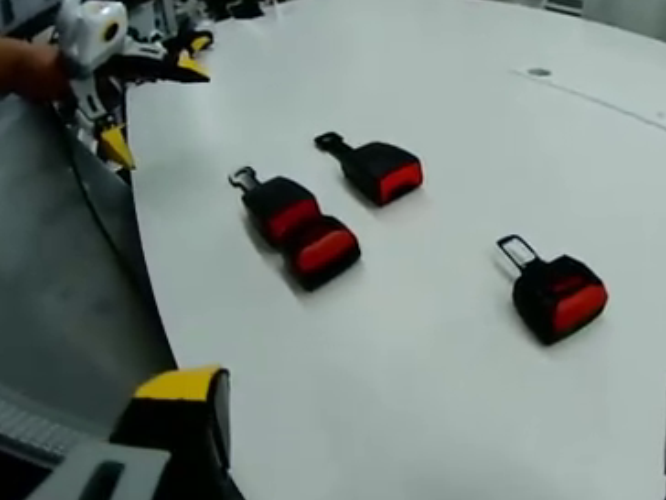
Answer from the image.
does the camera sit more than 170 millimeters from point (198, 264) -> yes
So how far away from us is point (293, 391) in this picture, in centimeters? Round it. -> approximately 23 centimeters
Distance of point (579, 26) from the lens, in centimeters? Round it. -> approximately 77 centimeters
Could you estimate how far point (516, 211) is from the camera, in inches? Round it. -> approximately 12 inches
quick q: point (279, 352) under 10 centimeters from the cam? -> no
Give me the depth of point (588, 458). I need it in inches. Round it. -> approximately 6 inches
